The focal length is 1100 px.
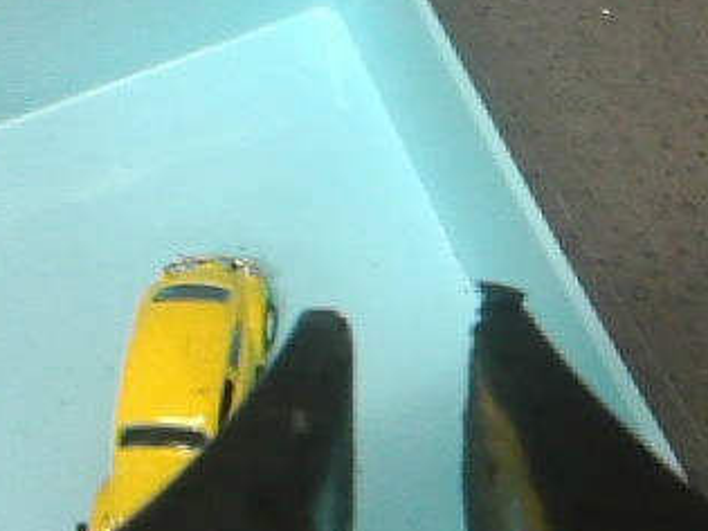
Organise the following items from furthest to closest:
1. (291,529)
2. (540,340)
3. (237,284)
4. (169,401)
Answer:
(237,284) → (169,401) → (540,340) → (291,529)

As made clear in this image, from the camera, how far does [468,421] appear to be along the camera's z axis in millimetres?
109

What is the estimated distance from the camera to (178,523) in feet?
0.243

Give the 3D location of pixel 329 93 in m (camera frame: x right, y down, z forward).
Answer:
(-0.010, -0.068, 0.433)

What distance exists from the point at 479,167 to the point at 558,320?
53 mm

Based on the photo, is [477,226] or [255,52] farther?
[255,52]

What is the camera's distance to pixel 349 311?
1.312ft

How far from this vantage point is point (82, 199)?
42.5cm

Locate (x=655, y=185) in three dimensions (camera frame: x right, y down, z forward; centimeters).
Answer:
(11.4, -3.0, 41.6)

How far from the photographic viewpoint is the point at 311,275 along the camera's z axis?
40.6cm

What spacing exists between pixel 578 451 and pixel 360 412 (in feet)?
1.003

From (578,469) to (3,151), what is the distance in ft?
1.273

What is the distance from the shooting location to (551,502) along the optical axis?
76mm

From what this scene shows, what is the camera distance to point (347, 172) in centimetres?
42.0

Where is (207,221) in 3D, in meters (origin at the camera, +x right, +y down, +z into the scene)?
(-0.054, -0.017, 0.418)

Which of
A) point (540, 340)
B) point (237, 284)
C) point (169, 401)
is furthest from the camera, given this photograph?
point (237, 284)

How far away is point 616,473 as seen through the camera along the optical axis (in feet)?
0.263

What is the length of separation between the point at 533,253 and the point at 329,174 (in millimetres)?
129

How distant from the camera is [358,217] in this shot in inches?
16.29

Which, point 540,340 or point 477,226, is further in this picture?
point 477,226

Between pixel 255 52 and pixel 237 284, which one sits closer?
pixel 237 284

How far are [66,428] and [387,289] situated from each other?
11.9cm

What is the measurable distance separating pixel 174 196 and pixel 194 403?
0.324 feet
